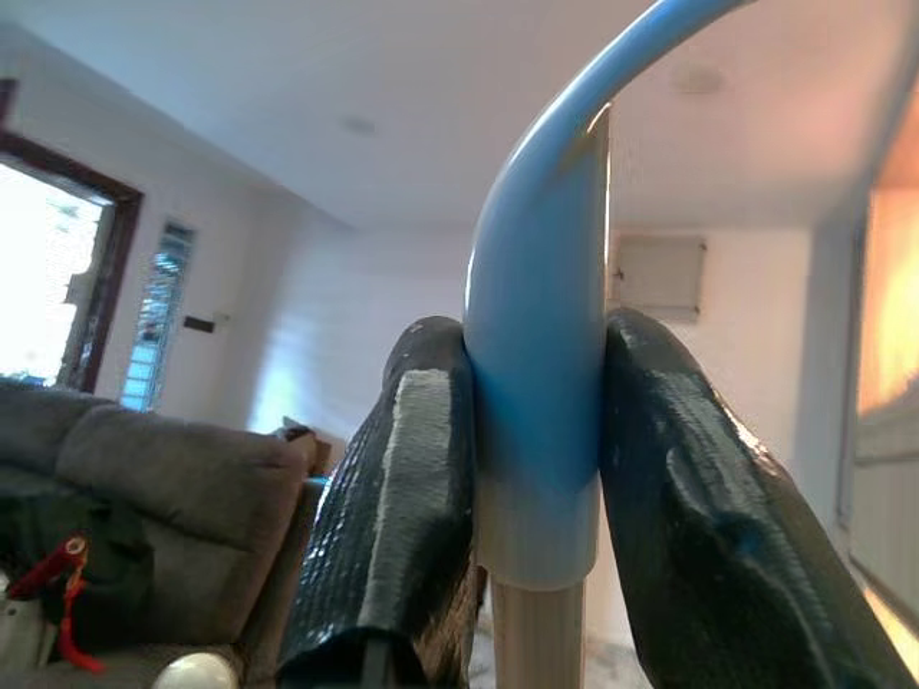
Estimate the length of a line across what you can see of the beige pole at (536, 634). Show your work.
True span ~ 1.6 cm
Edge pixels: (494, 634), (583, 634)
Apparent span = 583 - 494 = 89 px
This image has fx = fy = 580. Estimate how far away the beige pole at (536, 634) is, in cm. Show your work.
Distance from the camera = focal length * true span / apparent span = 580 * 1.6 / 89 = 10.4 cm
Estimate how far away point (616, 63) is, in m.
0.067
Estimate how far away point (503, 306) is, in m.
0.080
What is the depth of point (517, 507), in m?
0.091
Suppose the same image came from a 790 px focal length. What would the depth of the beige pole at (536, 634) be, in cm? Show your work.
Distance from the camera = focal length * true span / apparent span = 790 * 1.6 / 89 = 14.2 cm
